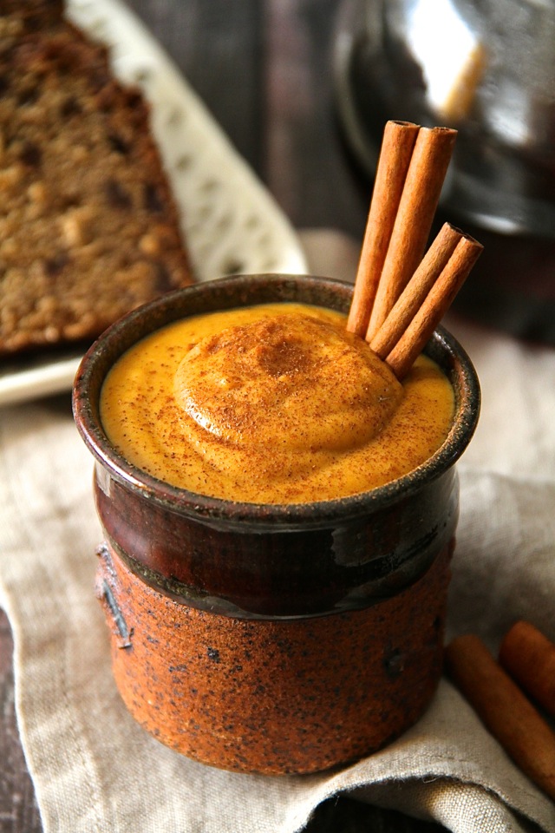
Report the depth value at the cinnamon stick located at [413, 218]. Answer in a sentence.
Measured from the camera, the cinnamon stick located at [413, 218] is 35.2 centimetres away.
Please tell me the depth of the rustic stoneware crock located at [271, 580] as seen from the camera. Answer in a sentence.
Along the camera's viewing axis, the rustic stoneware crock located at [271, 580] is 32.0 centimetres out.
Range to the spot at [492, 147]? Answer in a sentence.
The distance from the camera to the spot at [492, 147] is 46.4 centimetres.
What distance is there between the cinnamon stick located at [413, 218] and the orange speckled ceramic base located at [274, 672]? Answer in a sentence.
Measured point to point, the cinnamon stick located at [413, 218] and the orange speckled ceramic base located at [274, 672] are 10.7 centimetres apart.
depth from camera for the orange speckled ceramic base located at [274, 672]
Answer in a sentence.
The camera sees the orange speckled ceramic base located at [274, 672] at a depth of 33.3 centimetres.
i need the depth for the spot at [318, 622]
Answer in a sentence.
The distance from the camera to the spot at [318, 622] comes out to 32.7 centimetres.
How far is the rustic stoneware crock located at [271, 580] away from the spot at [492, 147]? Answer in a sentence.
A straight line from the rustic stoneware crock located at [271, 580] to the spot at [492, 147] would be 19.7 centimetres long.
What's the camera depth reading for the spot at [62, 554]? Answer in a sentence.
The spot at [62, 554] sits 42.5 centimetres from the camera.
